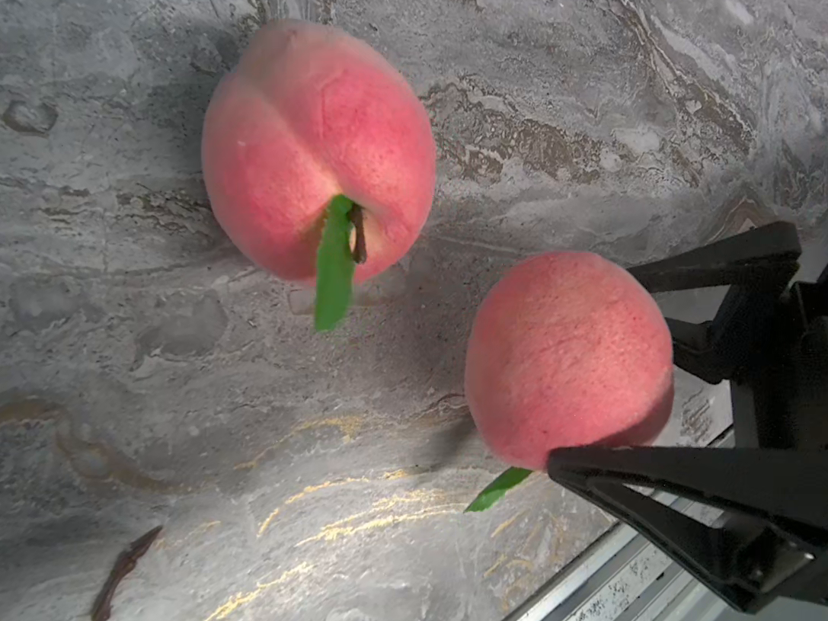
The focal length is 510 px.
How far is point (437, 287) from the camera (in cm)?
23.7
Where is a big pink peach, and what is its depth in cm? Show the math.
Pixel: (316, 124)
Edges: (218, 85), (418, 233)
Size in the image = √((418 - 218)² + (233 - 85)²) = 249 px
Actual size ≈ 7.1 cm
Distance = focal length · actual size / size in the image = 510 · 7.1 / 249 = 14.5 cm
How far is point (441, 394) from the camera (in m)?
0.236
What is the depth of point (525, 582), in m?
0.256
